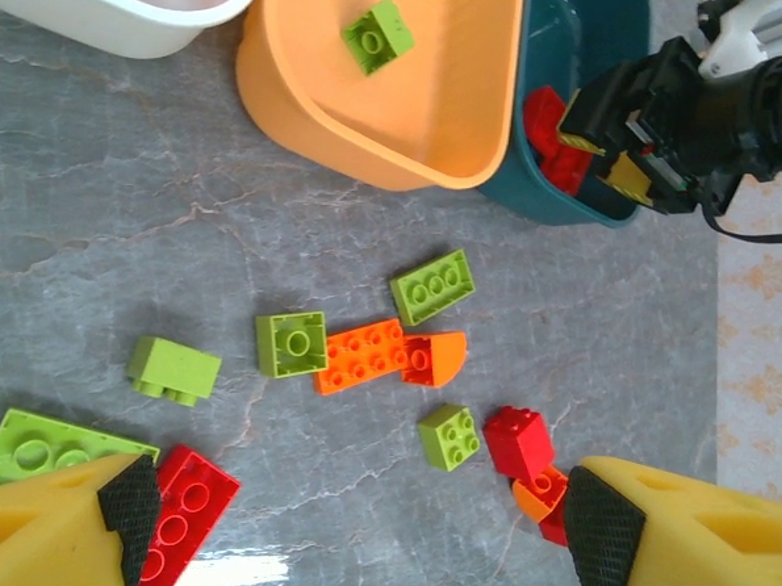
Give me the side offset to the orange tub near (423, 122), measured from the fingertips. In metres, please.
right by 0.041m

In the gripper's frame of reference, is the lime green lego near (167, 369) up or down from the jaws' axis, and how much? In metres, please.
down by 0.056m

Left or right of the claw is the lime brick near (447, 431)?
right

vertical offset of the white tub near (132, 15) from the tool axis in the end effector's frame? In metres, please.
up by 0.081m

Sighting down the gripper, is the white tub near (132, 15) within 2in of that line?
no

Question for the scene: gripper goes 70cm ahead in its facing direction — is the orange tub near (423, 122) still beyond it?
no

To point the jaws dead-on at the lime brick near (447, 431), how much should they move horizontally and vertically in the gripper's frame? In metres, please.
right by 0.055m and down by 0.153m

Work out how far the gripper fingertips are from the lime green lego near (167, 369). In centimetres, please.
about 15.2cm

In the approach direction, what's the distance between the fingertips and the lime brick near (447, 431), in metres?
about 0.188m

